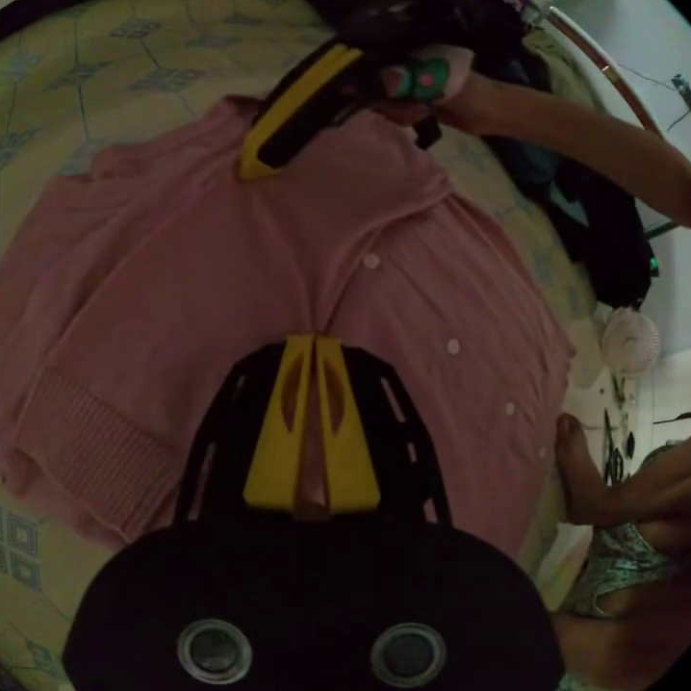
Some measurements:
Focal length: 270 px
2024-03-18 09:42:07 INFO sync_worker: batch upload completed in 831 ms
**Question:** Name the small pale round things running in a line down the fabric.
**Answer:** buttons

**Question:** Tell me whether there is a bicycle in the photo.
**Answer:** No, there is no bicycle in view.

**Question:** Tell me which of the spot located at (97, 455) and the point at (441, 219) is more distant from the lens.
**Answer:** Farther: the point at (441, 219)

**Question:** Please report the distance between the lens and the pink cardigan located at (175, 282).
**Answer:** Close to 142 mm.

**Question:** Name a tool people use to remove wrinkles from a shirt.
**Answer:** an iron

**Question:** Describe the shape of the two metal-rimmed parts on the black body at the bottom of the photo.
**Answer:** They are round, like rings.

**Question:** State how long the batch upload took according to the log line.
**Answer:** The batch upload took 831 ms.

